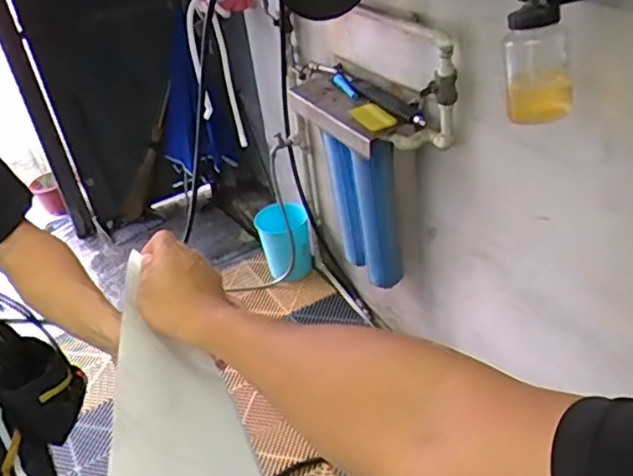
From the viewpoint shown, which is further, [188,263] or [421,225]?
[421,225]

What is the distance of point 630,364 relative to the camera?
111.6cm

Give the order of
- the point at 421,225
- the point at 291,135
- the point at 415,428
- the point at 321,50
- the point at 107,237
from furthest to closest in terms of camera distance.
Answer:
the point at 107,237 > the point at 291,135 > the point at 321,50 > the point at 421,225 > the point at 415,428

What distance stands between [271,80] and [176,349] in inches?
66.20

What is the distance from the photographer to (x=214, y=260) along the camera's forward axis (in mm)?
2468

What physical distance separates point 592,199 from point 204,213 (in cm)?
201.6

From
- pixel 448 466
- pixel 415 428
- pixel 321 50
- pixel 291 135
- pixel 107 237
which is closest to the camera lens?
pixel 448 466

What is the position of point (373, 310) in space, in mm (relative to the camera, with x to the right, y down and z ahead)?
(181, 233, 2015)

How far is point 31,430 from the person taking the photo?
0.951 metres

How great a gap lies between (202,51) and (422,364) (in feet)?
6.398

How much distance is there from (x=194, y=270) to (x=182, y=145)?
2.337 metres

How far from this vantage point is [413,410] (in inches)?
14.49

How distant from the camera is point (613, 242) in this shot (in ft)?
3.550

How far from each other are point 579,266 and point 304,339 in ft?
2.897

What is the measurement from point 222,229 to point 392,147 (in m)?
1.305

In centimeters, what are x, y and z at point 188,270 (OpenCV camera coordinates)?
(-11.1, 2.8, 54.4)

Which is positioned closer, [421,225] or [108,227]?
[421,225]

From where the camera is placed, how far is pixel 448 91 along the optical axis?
1.303 m

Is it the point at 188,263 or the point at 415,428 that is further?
the point at 188,263

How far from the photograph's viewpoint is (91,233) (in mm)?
2818

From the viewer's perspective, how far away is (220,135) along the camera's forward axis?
2.683 meters

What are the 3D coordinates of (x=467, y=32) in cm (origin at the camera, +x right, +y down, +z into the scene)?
(28.5, -38.7, 118.3)

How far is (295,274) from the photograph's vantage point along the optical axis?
2167 mm
